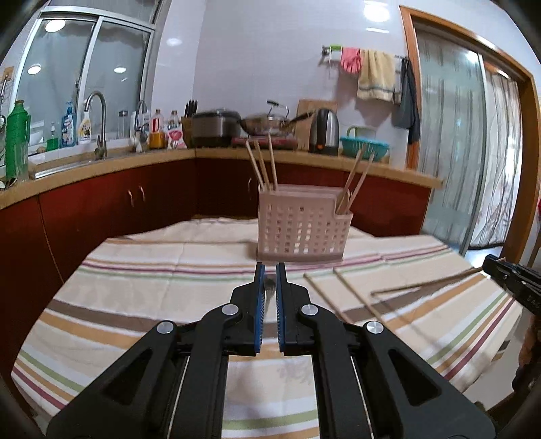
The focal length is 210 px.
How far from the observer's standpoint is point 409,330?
0.233 metres

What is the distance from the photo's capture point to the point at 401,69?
0.878 meters

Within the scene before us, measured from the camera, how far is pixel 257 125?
39.91 inches

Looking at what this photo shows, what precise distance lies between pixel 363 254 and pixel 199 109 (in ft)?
5.524

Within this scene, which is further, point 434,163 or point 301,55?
point 434,163

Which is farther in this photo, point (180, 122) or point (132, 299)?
point (180, 122)

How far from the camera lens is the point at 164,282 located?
12.61 inches

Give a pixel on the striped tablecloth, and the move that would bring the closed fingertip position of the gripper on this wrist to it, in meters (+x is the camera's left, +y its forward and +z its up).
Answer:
(135, 287), offset (0.235, 0.161, -0.086)

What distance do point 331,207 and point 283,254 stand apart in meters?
0.128

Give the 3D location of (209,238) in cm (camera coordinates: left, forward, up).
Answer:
(15.7, 51.3, -5.2)

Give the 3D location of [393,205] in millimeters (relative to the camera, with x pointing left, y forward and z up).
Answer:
(-482, 718, 49)

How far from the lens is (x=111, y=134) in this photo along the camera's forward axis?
105.5cm

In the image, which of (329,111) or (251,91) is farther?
(251,91)

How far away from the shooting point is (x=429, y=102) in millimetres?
1067

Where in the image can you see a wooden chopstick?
(269, 287)

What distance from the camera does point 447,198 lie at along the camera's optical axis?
1.240 metres

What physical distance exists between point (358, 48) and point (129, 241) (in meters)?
1.508

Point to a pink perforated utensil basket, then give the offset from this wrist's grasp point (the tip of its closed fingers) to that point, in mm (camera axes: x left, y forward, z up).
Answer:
(300, 226), offset (-55, 248, 19)

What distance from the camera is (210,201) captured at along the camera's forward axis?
1.043 m

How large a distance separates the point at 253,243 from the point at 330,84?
1.215m
